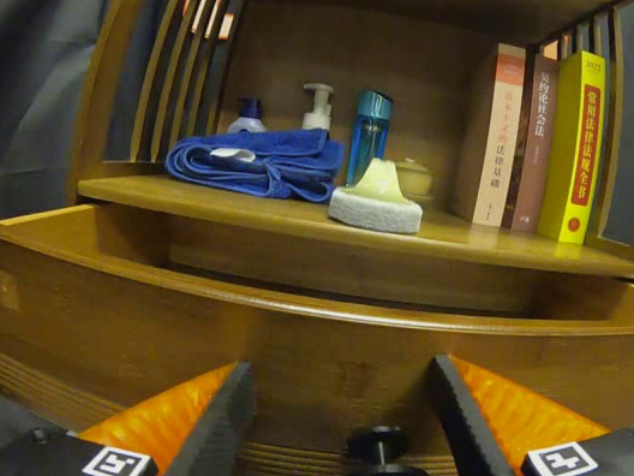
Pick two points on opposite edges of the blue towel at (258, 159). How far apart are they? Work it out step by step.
True size ≈ 19.1 cm
Opposite edges: (172, 150), (339, 168)
Apparent size = √((339 − 172)² + (168 − 150)²) = 168 px
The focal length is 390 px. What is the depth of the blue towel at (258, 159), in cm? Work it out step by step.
Depth = focal length × true size / apparent size = 390 × 19.1 / 168 = 44.3 cm
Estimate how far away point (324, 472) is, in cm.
14.7
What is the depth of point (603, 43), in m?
0.441
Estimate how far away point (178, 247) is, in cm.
45.4
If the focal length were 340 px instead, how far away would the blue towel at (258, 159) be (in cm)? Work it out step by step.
Depth = focal length × true size / apparent size = 340 × 19.1 / 168 = 38.7 cm
